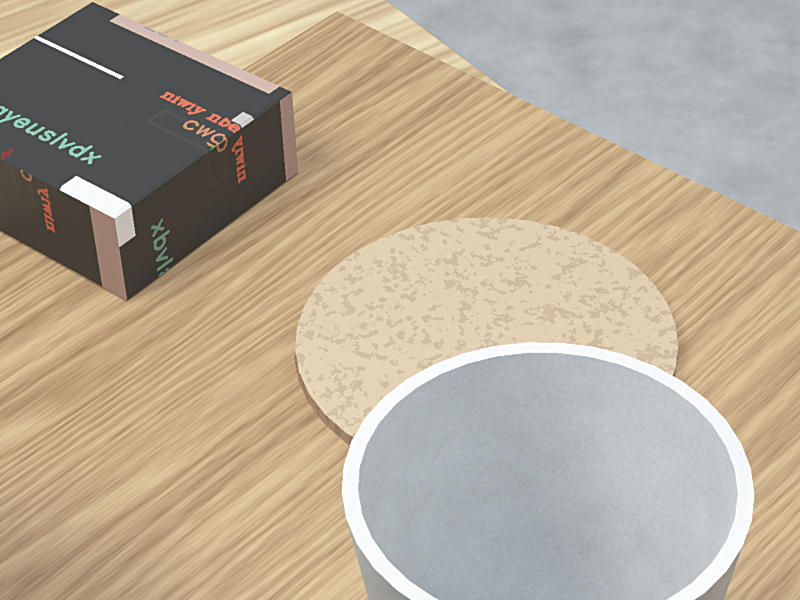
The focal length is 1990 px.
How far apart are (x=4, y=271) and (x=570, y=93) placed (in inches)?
57.74

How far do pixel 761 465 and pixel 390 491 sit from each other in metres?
0.134

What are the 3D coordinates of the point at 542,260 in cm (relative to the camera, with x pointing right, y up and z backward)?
(4.0, 1.1, -55.5)

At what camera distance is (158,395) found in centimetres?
52.3

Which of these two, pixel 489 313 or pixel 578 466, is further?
pixel 489 313

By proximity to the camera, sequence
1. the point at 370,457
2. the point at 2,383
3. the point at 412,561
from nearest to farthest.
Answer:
1. the point at 370,457
2. the point at 412,561
3. the point at 2,383

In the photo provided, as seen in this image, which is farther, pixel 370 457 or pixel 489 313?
pixel 489 313

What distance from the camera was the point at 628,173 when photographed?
1.937 ft

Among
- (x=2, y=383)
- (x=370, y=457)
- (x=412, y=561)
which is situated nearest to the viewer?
(x=370, y=457)

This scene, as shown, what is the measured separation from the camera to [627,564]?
42.6cm

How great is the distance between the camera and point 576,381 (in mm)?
408

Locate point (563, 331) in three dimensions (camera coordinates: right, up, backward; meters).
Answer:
(0.044, -0.008, -0.532)

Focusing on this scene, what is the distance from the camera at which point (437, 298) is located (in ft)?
1.784

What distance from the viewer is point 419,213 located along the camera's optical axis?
57.9cm

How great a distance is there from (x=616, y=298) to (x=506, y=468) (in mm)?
131

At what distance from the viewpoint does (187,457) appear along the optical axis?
0.506m

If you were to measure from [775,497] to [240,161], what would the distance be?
0.595 feet

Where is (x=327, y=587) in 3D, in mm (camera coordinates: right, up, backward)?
(-17, -68, -472)

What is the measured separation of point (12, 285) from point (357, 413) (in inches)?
4.49

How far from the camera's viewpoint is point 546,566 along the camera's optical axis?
436 millimetres

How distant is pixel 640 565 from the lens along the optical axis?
16.66 inches

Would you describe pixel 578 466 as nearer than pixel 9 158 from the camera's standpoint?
Yes

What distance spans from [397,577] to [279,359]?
17.8 centimetres
